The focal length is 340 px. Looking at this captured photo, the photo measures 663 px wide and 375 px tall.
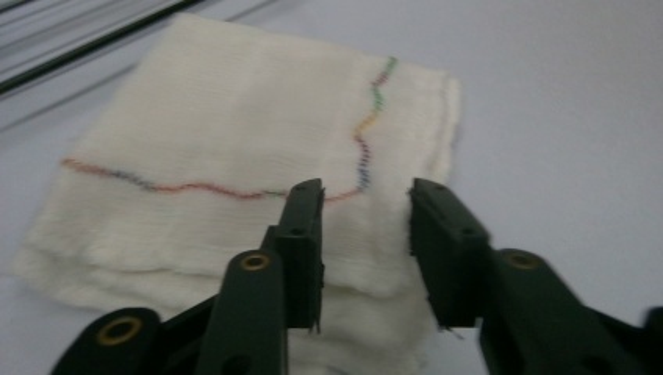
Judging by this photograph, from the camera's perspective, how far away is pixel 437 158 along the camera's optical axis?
0.489ft

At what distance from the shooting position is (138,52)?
182mm

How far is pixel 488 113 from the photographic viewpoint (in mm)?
165

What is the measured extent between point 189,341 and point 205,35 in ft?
0.521

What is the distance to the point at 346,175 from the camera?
0.449 feet

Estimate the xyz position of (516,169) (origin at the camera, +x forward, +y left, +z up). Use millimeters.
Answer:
(152, -83, 8)

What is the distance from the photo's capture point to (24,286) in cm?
12.9

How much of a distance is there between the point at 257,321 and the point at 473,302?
0.159 ft

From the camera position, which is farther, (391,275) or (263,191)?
(263,191)

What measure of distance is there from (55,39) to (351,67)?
0.542 ft

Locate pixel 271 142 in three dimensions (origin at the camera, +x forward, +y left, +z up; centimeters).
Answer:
(14.5, 2.6, 1.9)

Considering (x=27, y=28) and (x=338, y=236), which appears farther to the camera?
(x=27, y=28)

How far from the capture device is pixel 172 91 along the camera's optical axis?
0.521ft

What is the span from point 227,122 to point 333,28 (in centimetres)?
8.7

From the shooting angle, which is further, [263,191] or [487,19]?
[487,19]

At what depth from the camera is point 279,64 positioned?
165mm

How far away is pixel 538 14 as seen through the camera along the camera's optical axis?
196 mm

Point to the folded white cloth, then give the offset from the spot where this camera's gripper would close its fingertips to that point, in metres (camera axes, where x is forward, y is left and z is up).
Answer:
(233,157), offset (0.029, 0.051, 0.020)
